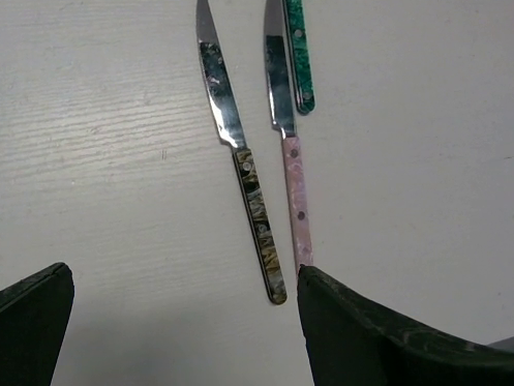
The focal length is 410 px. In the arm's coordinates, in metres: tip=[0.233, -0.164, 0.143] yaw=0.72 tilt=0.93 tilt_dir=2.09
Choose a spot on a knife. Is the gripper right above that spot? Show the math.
Knife: pixel (216, 79)
Spot straight below the gripper: (142, 256)
Offset right in the picture ≈ 0.051 m
Offset up in the picture ≈ 0.124 m
Picture right, in the arm's axes = (cos(yaw), sin(yaw)) = (cos(0.72), sin(0.72)) = (0.752, 0.659)
Picture up, in the arm's axes = (-sin(yaw), cos(yaw)) = (-0.659, 0.752)
Move = offset right × picture right + offset up × picture up = 0.051 × (0.752, 0.659) + 0.124 × (-0.659, 0.752) = (-0.043, 0.127) m
New position = tip + move = (0.233, -0.164) + (-0.043, 0.127) = (0.190, -0.037) m
Length of the move = √((-0.043)² + 0.127²) = 0.134 m
Lined up (within 0.02 m)? 0.134 ≥ 0.02, so no
